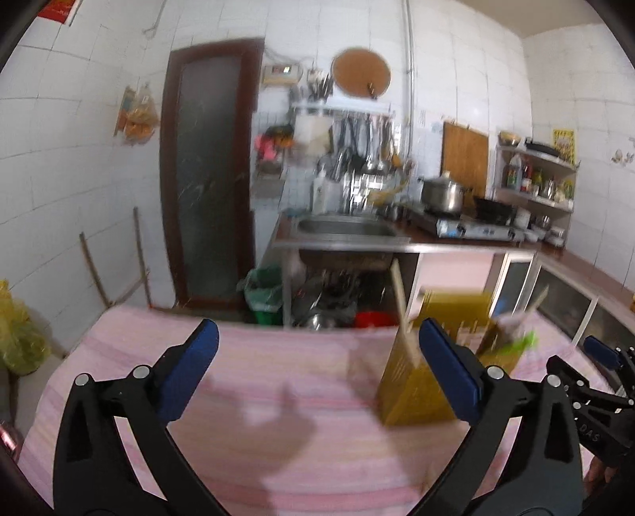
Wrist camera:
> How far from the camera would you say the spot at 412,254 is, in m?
I'd say 1.020 m.
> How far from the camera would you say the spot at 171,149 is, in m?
I'd say 1.261 m.
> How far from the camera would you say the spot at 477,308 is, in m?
I'd say 0.257 m.
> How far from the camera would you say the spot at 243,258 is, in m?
I'd say 1.556 m.
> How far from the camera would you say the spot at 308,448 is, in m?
I'd say 0.218 m.
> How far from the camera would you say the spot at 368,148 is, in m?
I'd say 1.292 m.
